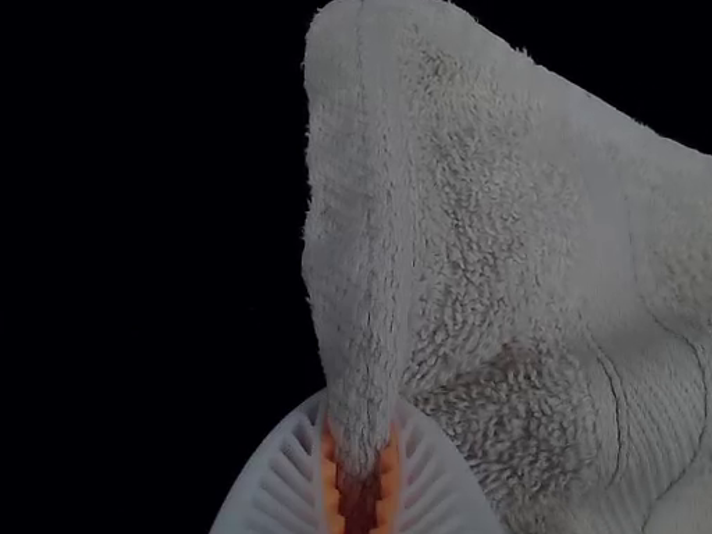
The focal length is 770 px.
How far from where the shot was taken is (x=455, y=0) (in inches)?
10.51

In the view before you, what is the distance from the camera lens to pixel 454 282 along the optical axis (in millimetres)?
150

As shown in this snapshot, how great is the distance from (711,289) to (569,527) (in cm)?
6.8

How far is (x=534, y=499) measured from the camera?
0.473 ft

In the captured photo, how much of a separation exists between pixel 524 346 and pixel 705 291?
5.3 cm

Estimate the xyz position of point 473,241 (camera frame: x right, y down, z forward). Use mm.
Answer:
(24, -5, 154)

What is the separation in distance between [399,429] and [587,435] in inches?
1.97

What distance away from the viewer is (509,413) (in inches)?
5.80

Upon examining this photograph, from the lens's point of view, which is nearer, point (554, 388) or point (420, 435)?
point (420, 435)

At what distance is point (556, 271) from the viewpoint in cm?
15.8

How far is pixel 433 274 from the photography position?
0.488 ft

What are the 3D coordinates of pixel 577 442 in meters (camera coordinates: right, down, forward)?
(0.046, 0.036, 0.149)

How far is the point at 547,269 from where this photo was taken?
0.157 meters

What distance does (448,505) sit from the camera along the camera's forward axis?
0.109m

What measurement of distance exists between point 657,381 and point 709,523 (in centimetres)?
3.7

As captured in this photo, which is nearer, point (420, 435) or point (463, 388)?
point (420, 435)

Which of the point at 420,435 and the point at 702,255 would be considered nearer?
the point at 420,435

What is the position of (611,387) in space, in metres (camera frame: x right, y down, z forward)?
(0.054, 0.025, 0.153)

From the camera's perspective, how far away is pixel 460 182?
0.155 meters

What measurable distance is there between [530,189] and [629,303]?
0.034 m
